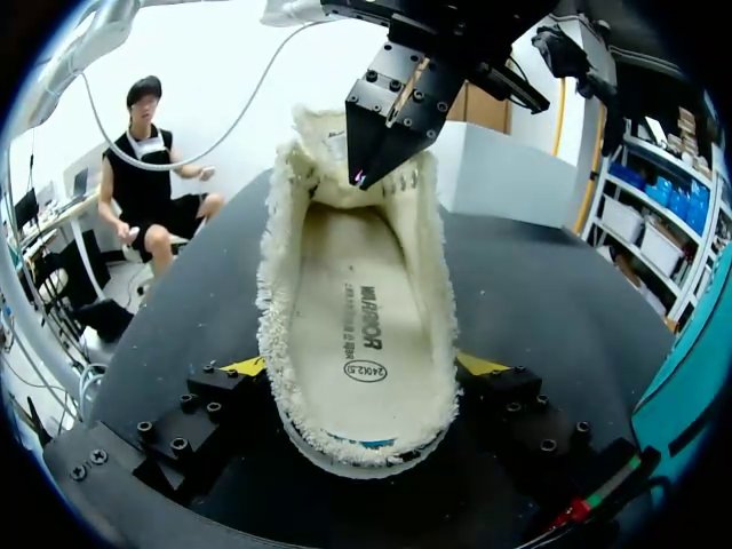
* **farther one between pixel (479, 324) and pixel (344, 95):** pixel (344, 95)
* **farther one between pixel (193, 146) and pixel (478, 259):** pixel (193, 146)
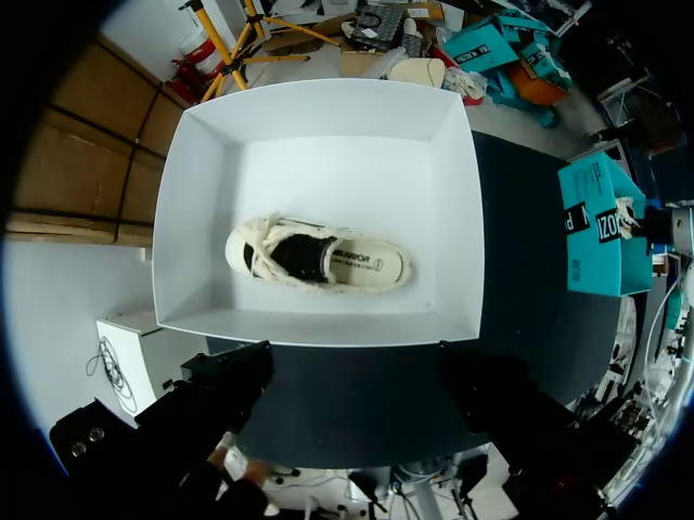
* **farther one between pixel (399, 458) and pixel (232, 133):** pixel (399, 458)
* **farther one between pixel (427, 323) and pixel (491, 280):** pixel (491, 280)
